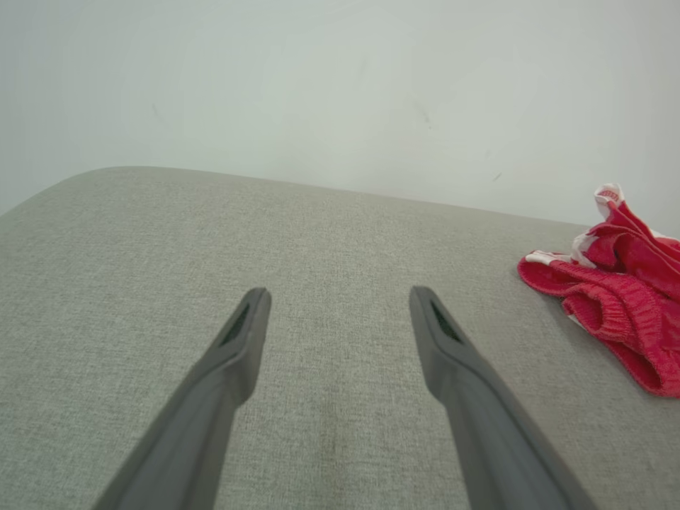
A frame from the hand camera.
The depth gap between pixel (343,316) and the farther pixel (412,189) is 378 millimetres.
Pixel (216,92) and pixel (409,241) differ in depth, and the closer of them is pixel (409,241).
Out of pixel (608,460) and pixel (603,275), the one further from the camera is pixel (603,275).
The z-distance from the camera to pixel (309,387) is 189 millimetres.
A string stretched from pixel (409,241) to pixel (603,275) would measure 145 millimetres.
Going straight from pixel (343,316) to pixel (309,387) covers 55 millimetres.
